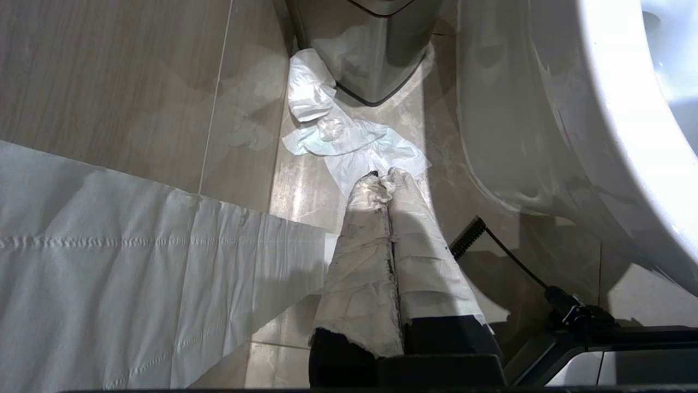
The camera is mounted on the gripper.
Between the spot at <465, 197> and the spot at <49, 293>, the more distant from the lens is the spot at <465, 197>.
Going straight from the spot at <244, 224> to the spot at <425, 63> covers 600 mm.
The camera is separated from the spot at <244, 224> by 268 mm.
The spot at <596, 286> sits 688 mm from the camera.
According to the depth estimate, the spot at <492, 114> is 617 mm from the camera.
